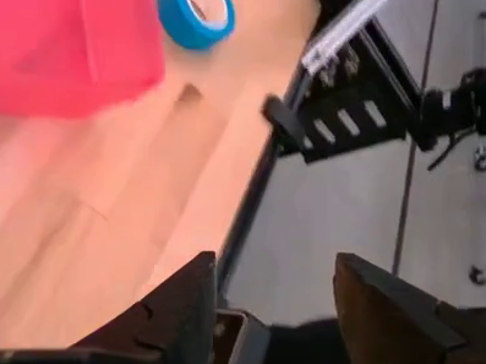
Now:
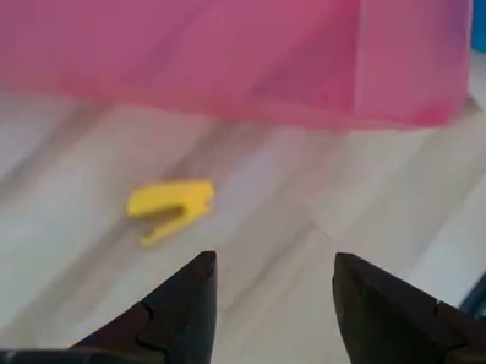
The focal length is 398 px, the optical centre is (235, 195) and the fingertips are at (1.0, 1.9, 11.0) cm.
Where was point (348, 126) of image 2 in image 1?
[91, 103]
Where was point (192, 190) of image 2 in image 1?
out of view
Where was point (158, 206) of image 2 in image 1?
out of view
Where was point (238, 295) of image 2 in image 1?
[14, 279]
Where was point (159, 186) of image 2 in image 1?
out of view
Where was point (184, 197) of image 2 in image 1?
out of view
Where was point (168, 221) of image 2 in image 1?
out of view
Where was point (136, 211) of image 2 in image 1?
out of view
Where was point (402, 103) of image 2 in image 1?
[129, 74]
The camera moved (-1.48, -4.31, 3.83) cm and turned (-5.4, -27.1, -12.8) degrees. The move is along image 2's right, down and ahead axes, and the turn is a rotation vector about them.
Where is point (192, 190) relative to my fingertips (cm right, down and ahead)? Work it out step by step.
Match in image 1: out of view, so can't triangulate
Depth ≈ 18.1 cm
Right of the camera = (x - centre x) * depth / focal length = (192 - 235) * 18.1 / 398 = -2.0 cm
Down from the camera = (y - centre y) * depth / focal length = (190 - 195) * 18.1 / 398 = -0.2 cm
From the fingertips = (right, down, depth) - fingertips = (-2.0, -0.2, 18.1) - (1.0, 1.9, 11.0) = (-3.0, -2.1, 7.1) cm
Between the fingers? no
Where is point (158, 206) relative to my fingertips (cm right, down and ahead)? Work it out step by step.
Match in image 1: out of view, so can't triangulate
Depth ≈ 17.7 cm
Right of the camera = (x - centre x) * depth / focal length = (158 - 235) * 17.7 / 398 = -3.4 cm
Down from the camera = (y - centre y) * depth / focal length = (206 - 195) * 17.7 / 398 = 0.5 cm
From the fingertips = (right, down, depth) - fingertips = (-3.4, 0.5, 17.7) - (1.0, 1.9, 11.0) = (-4.4, -1.4, 6.7) cm
Between the fingers? no
